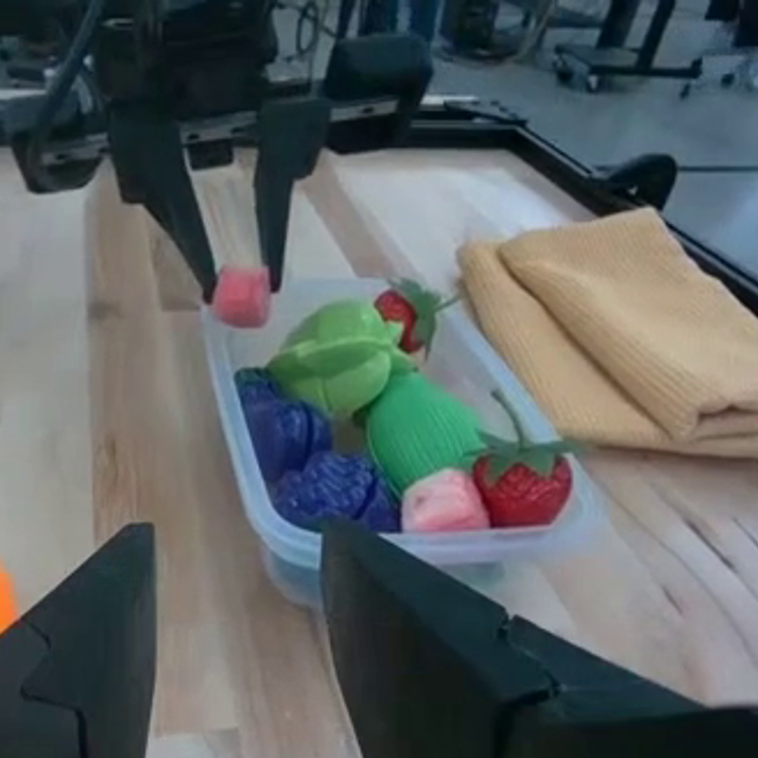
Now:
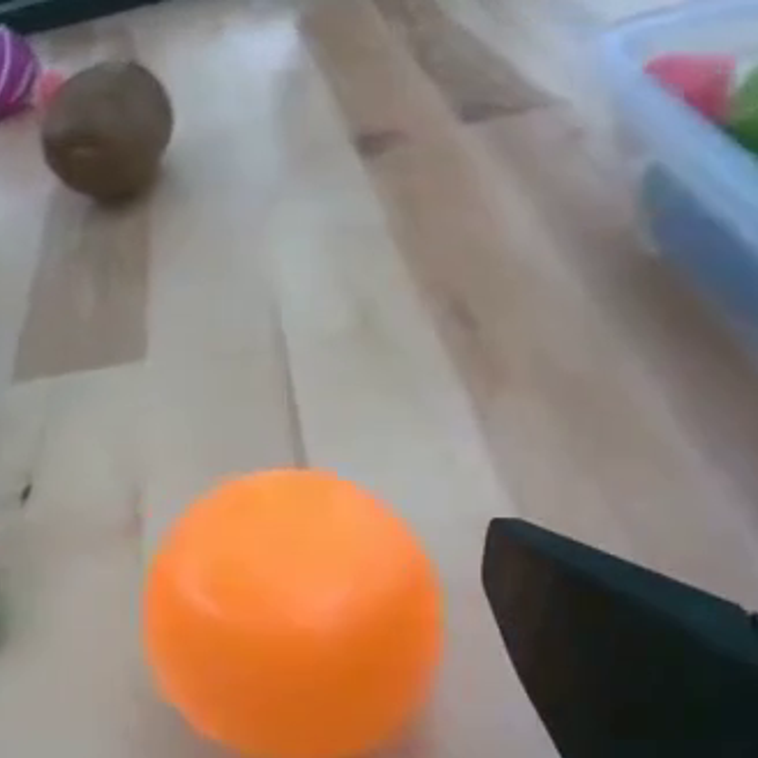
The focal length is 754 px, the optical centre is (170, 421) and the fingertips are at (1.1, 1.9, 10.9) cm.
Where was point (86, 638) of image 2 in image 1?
out of view
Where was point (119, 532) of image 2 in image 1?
out of view
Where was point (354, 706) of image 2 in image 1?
out of view
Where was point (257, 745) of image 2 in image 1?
out of view
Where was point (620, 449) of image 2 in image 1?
[165, 544]
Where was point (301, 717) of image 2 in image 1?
out of view
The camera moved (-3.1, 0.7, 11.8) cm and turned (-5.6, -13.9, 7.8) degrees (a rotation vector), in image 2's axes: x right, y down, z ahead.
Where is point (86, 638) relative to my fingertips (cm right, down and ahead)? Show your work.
In image 1: out of view, so can't triangulate
Depth: about 17.0 cm
Right of the camera = (x - centre x) * depth / focal length = (86 - 170) * 17.0 / 754 = -1.9 cm
Down from the camera = (y - centre y) * depth / focal length = (638 - 421) * 17.0 / 754 = 4.9 cm
Offset = (right, down, depth) - fingertips = (-1.9, 4.9, 17.0) - (1.1, 1.9, 10.9) = (-3.0, 3.0, 6.1) cm
Between the fingers? no
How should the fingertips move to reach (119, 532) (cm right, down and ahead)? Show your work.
In image 1: out of view, so can't triangulate
Depth: about 19.0 cm
Right of the camera = (x - centre x) * depth / focal length = (119 - 170) * 19.0 / 754 = -1.3 cm
Down from the camera = (y - centre y) * depth / focal length = (532 - 421) * 19.0 / 754 = 2.8 cm
Offset = (right, down, depth) - fingertips = (-1.3, 2.8, 19.0) - (1.1, 1.9, 10.9) = (-2.4, 0.9, 8.1) cm
Between the fingers? no
